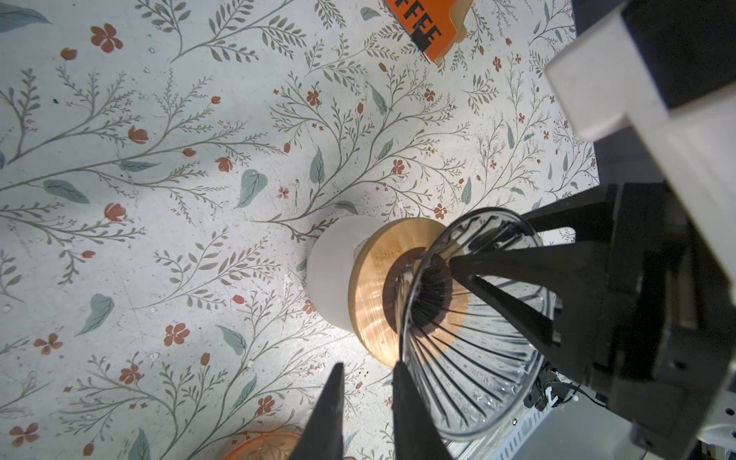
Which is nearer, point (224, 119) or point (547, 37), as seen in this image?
point (224, 119)

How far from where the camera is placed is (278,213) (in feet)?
0.755

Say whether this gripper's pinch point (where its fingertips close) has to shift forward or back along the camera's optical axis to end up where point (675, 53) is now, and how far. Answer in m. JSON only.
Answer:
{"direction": "back", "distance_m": 0.029}

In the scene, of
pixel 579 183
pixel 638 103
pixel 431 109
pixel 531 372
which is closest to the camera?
pixel 638 103

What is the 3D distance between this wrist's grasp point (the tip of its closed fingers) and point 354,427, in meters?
0.230

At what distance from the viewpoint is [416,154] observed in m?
0.294

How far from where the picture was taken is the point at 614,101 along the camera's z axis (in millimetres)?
77

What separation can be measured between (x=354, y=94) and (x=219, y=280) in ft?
0.666

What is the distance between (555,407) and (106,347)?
607mm

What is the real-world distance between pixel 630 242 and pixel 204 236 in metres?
0.256

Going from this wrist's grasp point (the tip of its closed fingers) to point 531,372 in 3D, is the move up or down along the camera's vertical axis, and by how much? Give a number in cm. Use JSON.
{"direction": "down", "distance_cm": 3.8}

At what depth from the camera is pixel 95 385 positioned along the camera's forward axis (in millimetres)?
180

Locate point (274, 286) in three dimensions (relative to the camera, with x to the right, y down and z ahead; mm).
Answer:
(-84, 47, 232)

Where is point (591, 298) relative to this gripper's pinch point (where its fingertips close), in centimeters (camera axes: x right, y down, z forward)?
(8.9, -2.6, 0.8)

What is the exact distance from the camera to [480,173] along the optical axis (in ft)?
1.115

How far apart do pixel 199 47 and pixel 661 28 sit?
258mm

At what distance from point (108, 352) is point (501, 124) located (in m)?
0.460

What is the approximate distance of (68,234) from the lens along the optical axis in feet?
0.562

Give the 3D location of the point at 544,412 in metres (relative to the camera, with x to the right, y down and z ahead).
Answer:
(0.293, 0.282, 0.427)

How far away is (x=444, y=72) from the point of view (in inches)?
12.07

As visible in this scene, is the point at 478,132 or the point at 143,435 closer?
the point at 143,435

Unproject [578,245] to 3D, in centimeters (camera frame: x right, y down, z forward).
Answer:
(9.0, 0.6, 11.1)

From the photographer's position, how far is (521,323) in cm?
13.9

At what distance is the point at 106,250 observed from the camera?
0.591 ft

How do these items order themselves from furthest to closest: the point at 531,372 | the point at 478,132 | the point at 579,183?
the point at 579,183, the point at 478,132, the point at 531,372

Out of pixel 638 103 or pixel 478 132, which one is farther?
pixel 478 132

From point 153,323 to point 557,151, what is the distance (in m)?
0.547
